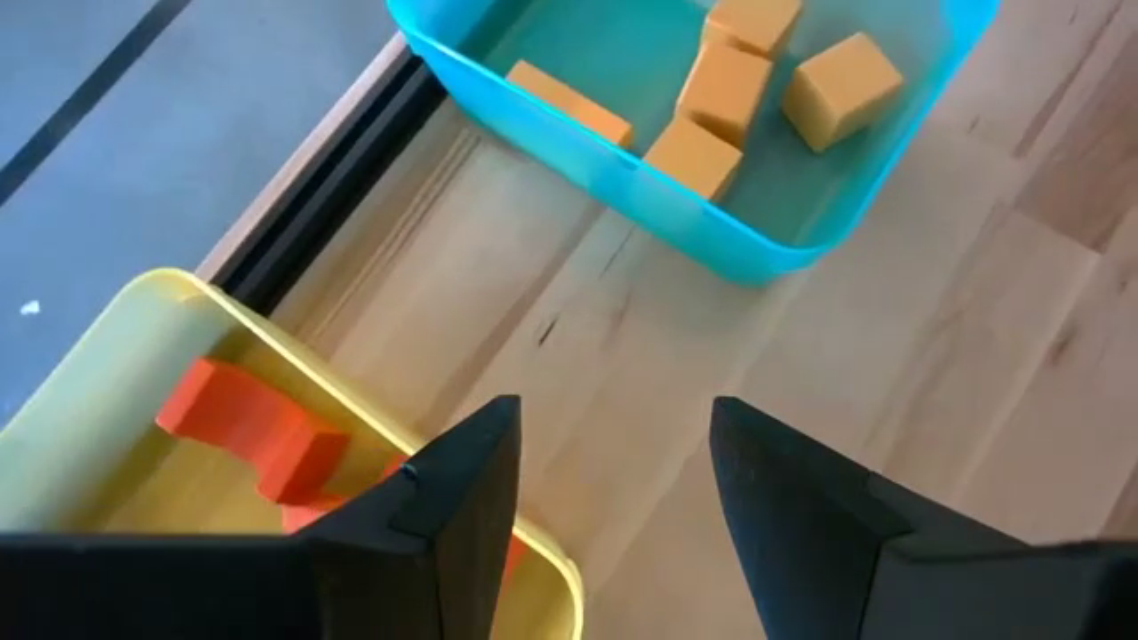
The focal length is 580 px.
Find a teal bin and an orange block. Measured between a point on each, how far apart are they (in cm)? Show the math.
Teal bin: at (614, 45), depth ≈ 27.1 cm
Orange block: at (226, 411), depth ≈ 22.3 cm
Gap in the image plane ≈ 22.7 cm
Depth gap = 27.1 − 22.3 = 4.8 cm
Total distance = √(gap in the image plane² + depth gap²) = √(22.7² + 4.8²) = 23.2 cm
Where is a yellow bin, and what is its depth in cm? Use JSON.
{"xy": [100, 473], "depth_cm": 23.2}
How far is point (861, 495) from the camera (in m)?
0.069
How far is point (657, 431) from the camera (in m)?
0.230
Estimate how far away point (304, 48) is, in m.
1.345
